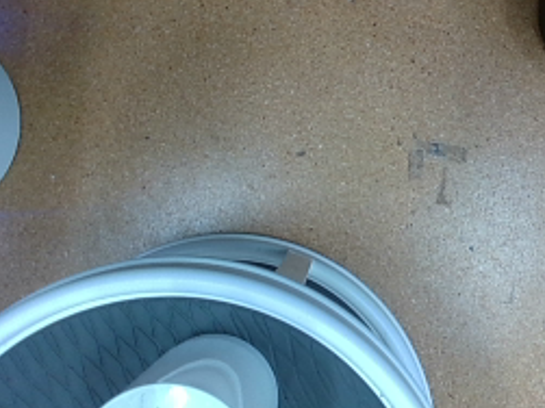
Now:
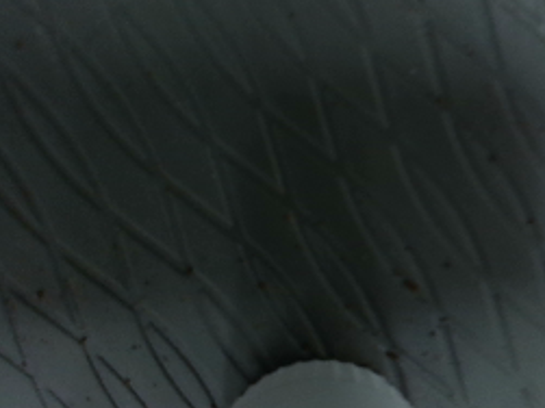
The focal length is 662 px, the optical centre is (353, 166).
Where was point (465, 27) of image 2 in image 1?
out of view
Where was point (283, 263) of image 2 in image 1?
out of view
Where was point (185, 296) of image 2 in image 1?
out of view
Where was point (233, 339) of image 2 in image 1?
out of view
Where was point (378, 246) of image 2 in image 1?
out of view
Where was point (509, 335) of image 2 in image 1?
out of view
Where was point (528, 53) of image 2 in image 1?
out of view
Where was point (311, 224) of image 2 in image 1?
out of view
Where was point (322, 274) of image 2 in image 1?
out of view
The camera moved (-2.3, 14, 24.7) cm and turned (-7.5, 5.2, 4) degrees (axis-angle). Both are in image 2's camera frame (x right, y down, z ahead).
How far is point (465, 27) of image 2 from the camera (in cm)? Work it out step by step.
Match in image 1: out of view, so can't triangulate
Estimated depth ≈ 10.6 cm
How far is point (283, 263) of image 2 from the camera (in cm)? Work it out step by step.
Match in image 1: out of view, so can't triangulate
Estimated depth ≈ 10.8 cm
